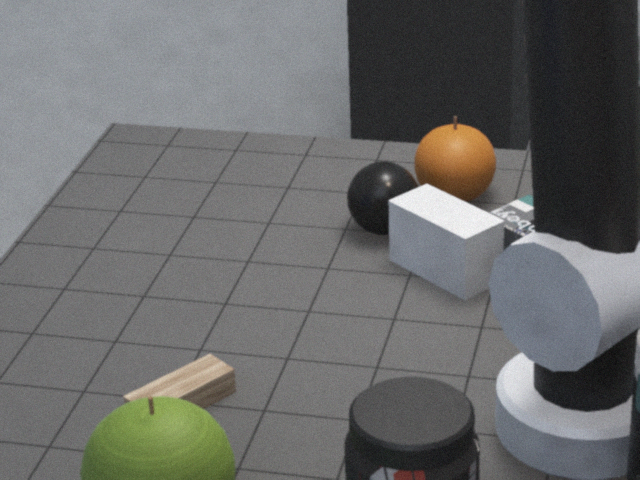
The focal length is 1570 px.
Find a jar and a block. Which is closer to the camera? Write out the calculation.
Jar: pixel (412, 432), depth ≈ 72.2 cm
Block: pixel (444, 240), depth ≈ 104.4 cm
Depths: 72.2 < 104.4
Closer: jar
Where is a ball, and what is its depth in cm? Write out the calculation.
Pixel: (377, 194)
Opposite edges: (358, 224), (397, 164)
Size in pixels = √((397 − 358)² + (224 − 164)²) = 72 px
Physical size ≈ 5.1 cm
Depth = focal length × physical size / size in pixels = 1570 × 5.1 / 72 = 111.2 cm
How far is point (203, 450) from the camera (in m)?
0.81
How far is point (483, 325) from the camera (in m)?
1.02
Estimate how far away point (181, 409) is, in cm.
82.2
